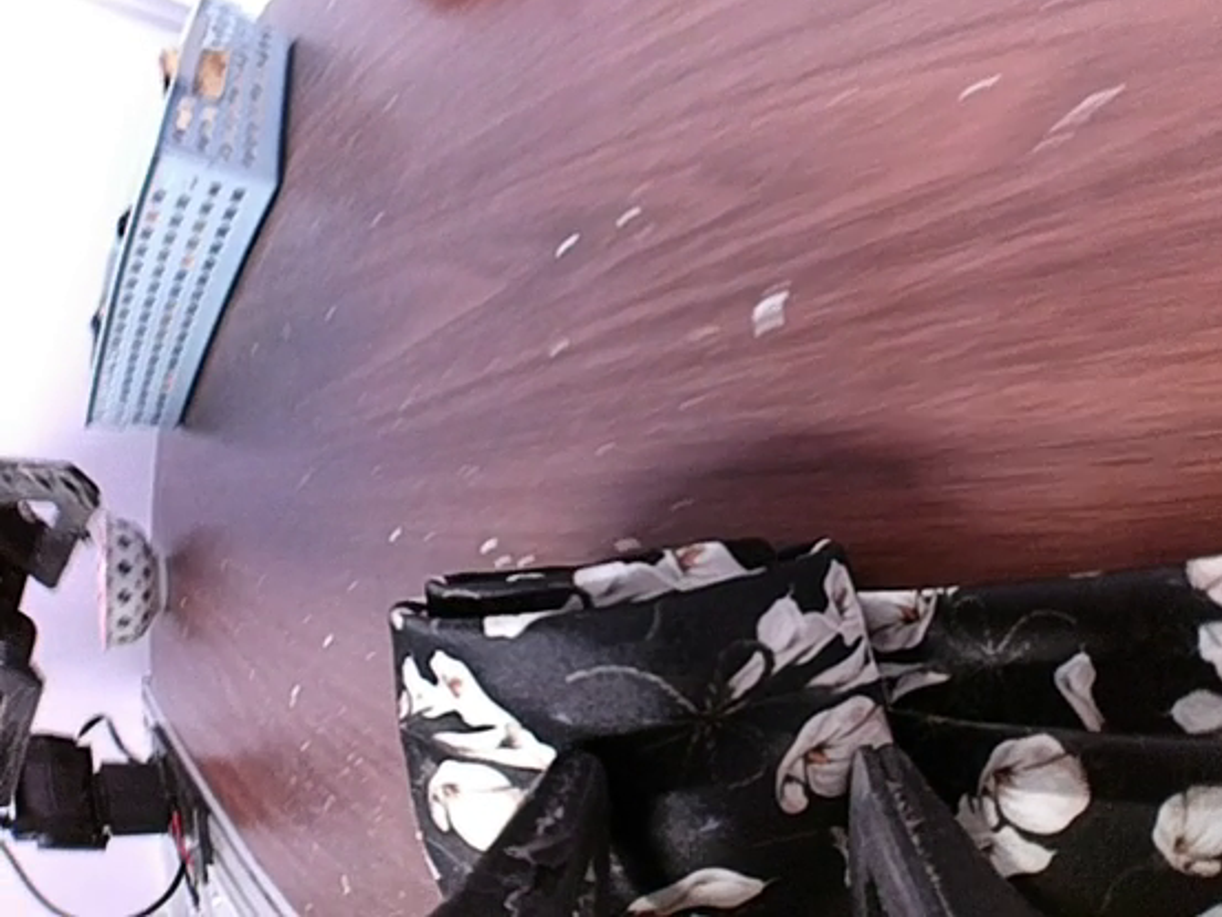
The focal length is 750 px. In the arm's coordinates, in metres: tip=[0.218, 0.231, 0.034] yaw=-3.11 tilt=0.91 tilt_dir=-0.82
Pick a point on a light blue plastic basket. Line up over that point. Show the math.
Light blue plastic basket: pixel (213, 175)
Going straight down, the gripper lands at: (729, 785)
Gap right in the picture ≈ -0.349 m
Gap up in the picture ≈ 0.230 m
Picture right, in the arm's axes = (cos(yaw), sin(yaw)) = (cos(-3.11), sin(-3.11)) = (-1.000, -0.032)
Picture up, in the arm's axes = (-sin(yaw), cos(yaw)) = (0.032, -1.000)
Move = gap right × picture right + gap up × picture up = -0.349 × (-1.000, -0.032) + 0.230 × (0.032, -1.000) = (0.356, -0.219) m
New position = tip + move = (0.218, 0.231) + (0.356, -0.219) = (0.574, 0.012) m
Length of the move = √(0.356² + (-0.219)²) = 0.418 m
Already lined up (within 0.02 m)? 0.418 ≥ 0.02, so no
